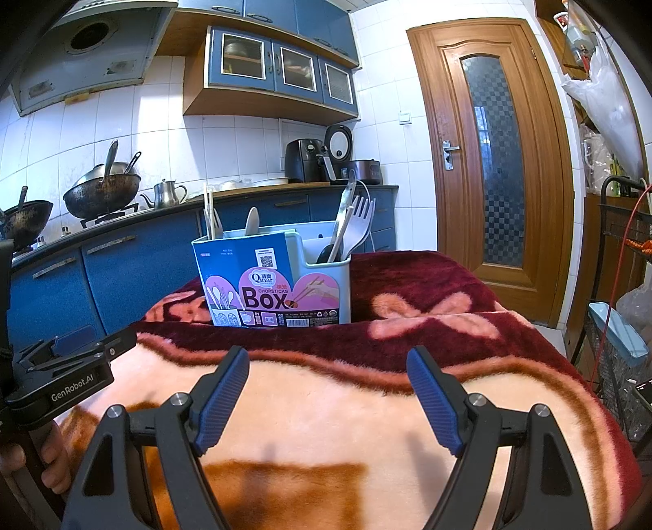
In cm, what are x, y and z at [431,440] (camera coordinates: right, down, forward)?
(6.3, 9.5, 11.9)

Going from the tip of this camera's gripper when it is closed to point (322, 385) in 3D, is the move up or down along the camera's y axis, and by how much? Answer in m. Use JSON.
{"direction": "down", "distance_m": 0.044}

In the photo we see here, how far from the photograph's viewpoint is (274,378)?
19.7 cm

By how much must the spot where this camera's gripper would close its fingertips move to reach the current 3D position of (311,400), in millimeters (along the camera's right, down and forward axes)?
(-13, 50, 41)

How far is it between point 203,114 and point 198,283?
108.0 centimetres

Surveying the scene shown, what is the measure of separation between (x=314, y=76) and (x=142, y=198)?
1.15 meters

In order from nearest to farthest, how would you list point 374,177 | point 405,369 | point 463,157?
point 405,369
point 463,157
point 374,177

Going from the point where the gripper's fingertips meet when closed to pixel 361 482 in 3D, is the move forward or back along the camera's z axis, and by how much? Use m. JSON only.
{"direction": "back", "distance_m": 0.028}

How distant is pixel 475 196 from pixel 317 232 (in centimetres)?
128.1

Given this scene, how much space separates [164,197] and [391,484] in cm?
117.9

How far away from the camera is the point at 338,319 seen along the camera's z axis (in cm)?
28.6

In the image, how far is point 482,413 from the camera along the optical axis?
0.201ft

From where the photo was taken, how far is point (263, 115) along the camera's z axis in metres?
1.21

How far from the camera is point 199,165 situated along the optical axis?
1.05 m

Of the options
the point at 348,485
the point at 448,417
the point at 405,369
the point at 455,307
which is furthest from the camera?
the point at 455,307

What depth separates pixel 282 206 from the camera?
0.89m

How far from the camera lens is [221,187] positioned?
999mm

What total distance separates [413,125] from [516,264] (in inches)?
40.92

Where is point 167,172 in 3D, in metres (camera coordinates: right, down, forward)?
(-0.763, -0.529, 0.932)

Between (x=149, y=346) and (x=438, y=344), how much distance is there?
1.095ft

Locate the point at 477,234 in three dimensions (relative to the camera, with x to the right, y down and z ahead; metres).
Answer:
(0.865, -0.279, 1.231)

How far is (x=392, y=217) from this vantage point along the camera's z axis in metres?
1.53

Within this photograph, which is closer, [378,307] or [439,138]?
[378,307]

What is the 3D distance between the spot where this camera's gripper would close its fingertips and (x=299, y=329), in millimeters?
154

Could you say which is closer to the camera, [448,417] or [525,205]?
[448,417]

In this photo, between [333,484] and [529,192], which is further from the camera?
[529,192]

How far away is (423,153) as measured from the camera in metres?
1.29
